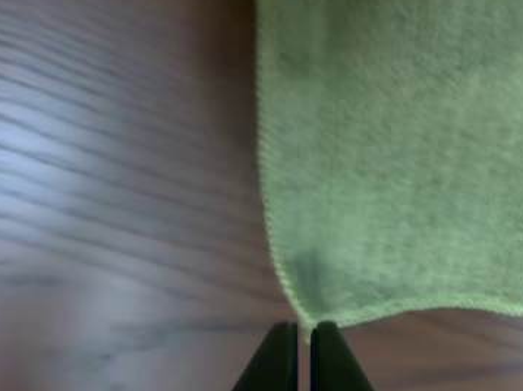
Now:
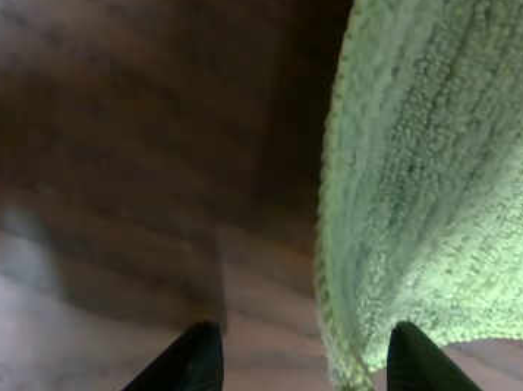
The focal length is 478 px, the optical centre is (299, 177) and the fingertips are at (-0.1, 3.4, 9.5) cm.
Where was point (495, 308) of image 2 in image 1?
[436, 285]
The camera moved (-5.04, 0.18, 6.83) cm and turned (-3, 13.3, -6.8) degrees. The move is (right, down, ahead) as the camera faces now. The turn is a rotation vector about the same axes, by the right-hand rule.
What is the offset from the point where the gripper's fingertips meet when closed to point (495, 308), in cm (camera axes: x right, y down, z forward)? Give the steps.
Same point in image 1: (436, 285)
Lens distortion: small
With the camera's turn undone = (436, 285) rotated by (3, -13.3, 6.8) degrees = (309, 264)
Parallax in x = 309 - 495 = -186 px
Pixels from centre = 309 - 299 = 10 px
Depth = (focal length * move right - pixels from centre * move ahead) / parallax = (478 * (-5.04) - 10 * 6.83) / (-186) = (-2409.12 - 68.3) / (-186) = -2477.42 / (-186) = 13.3 cm
Right of the camera = (x - centre x) * depth / focal length = (495 - 299) * 13.3 / 478 = 5.5 cm
Down from the camera = (y - centre y) * depth / focal length = (308 - 177) * 13.3 / 478 = 3.6 cm
Offset = (right, down, depth) - fingertips = (5.5, 3.6, 13.3) - (-0.1, 3.4, 9.5) = (5.6, 0.2, 3.8) cm
Between the fingers? no
